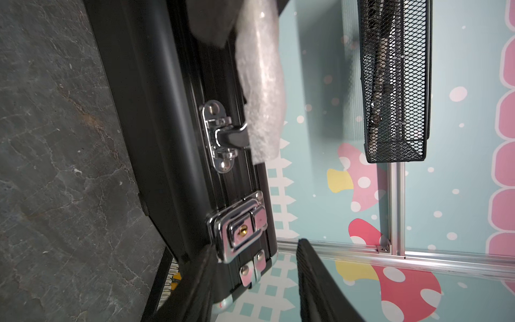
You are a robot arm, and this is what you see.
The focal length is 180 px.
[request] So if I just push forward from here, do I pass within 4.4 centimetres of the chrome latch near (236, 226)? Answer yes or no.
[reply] Yes.
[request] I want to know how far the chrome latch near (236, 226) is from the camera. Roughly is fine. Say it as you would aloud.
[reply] Nine centimetres.
